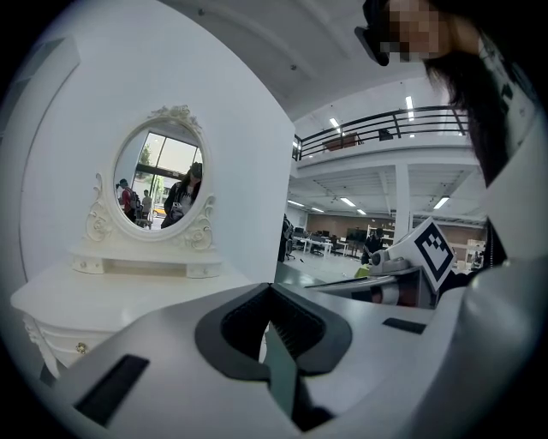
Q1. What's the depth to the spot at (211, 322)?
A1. 4.9cm.

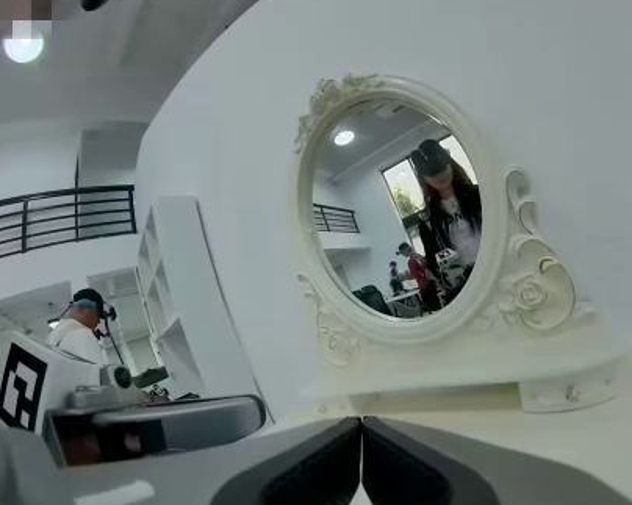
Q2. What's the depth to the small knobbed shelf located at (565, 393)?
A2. 18.2cm.

